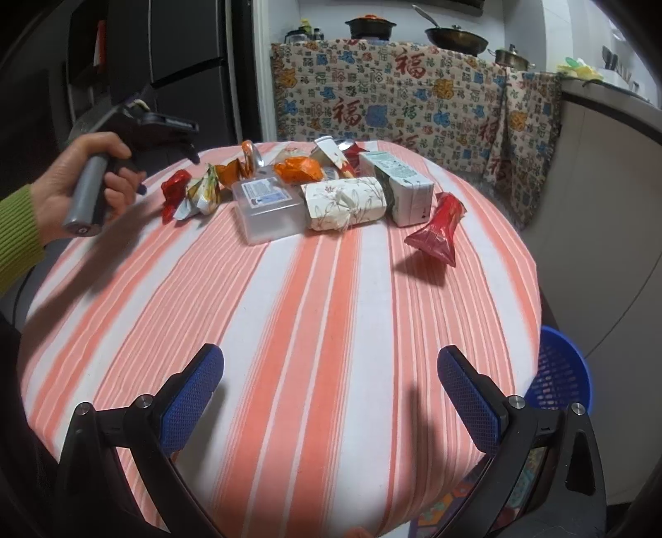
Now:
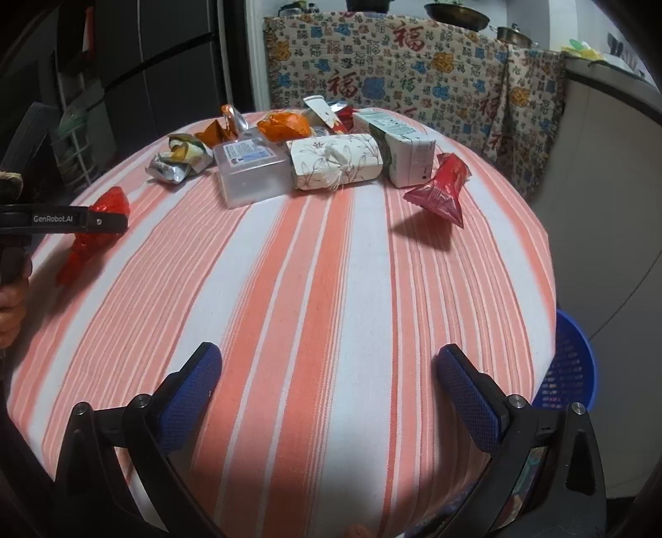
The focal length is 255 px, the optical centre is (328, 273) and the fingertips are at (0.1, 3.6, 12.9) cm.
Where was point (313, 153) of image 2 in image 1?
[325, 197]
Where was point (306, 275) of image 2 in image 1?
[321, 310]
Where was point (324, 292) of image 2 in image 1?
[337, 325]
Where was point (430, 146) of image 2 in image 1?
[429, 189]
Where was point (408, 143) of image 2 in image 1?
[409, 187]
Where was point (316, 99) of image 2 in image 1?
[325, 139]
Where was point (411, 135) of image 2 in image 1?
[412, 179]
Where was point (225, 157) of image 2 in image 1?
[244, 196]
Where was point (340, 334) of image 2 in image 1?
[351, 359]
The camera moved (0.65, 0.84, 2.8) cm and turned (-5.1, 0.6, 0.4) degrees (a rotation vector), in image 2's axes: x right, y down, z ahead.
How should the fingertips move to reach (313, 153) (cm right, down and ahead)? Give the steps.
In image 1: (325, 197)
Lens distortion: too large to triangulate
Estimated depth ≈ 19.2 cm
Right of the camera ≈ -1.2 cm
Down from the camera ≈ -9.8 cm
Offset = (right, down, depth) - fingertips = (-1.2, -9.8, 19.2) - (0.1, 3.6, 12.9) = (-1.3, -13.4, 6.3) cm
Is that point where the fingertips would close? no
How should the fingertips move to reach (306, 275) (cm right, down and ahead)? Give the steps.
In image 1: (321, 310)
Lens distortion: small
Without the rotation = (321, 310) rotated by (5.1, -0.6, -0.4) degrees = (319, 287)
Shift in x = 319 - 306 = 13 px
Pixels from centre = 319 - 328 = -9 px
Depth = (focal length · move right - pixels from centre · move ahead) / shift = (255 · 0.65 - (-9) · 2.8) / 13 = (165.75 - (-25.2)) / 13 = 190.95 / 13 = 14.7 cm
Right of the camera = (x - centre x) · depth / focal length = (306 - 328) · 14.7 / 255 = -1.3 cm
Down from the camera = (y - centre y) · depth / focal length = (275 - 273) · 14.7 / 255 = 0.1 cm
Offset = (right, down, depth) - fingertips = (-1.3, 0.1, 14.7) - (0.1, 3.6, 12.9) = (-1.4, -3.5, 1.8) cm
Is that point where the fingertips would close? no
